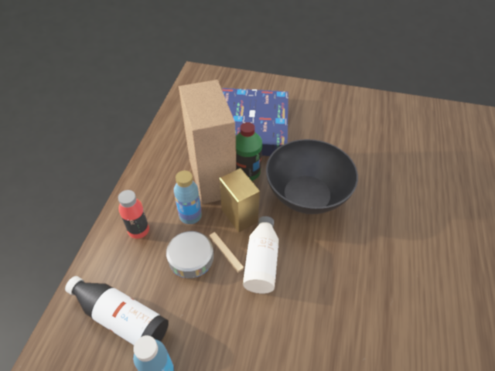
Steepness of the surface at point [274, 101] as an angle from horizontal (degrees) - 0 deg
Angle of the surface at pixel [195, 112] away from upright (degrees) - 90 deg
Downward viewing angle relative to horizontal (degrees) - 51 deg
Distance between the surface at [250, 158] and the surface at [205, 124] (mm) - 166 mm
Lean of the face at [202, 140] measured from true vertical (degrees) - 0 deg
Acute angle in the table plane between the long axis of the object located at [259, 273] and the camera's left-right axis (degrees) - 83 deg
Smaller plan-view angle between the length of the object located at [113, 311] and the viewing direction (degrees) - 62 deg
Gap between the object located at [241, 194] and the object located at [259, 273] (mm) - 11 mm
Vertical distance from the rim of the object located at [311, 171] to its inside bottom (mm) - 71 mm
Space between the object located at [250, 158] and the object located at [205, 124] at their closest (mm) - 11 mm
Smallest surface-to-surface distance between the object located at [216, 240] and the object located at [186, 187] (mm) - 46 mm
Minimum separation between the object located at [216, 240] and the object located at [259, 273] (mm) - 11 mm
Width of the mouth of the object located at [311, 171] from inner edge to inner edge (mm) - 177 mm
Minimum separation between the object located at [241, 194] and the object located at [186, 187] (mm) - 42 mm
